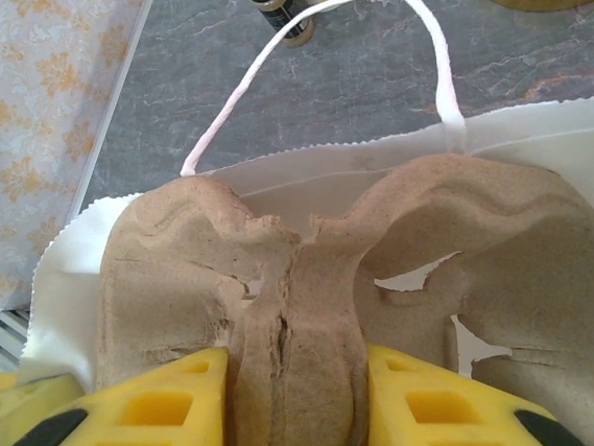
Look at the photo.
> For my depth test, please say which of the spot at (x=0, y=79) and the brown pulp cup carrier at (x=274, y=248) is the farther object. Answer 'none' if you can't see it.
The spot at (x=0, y=79)
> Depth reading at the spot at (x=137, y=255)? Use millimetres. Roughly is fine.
About 118 millimetres
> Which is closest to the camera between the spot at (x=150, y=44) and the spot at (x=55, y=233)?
The spot at (x=150, y=44)
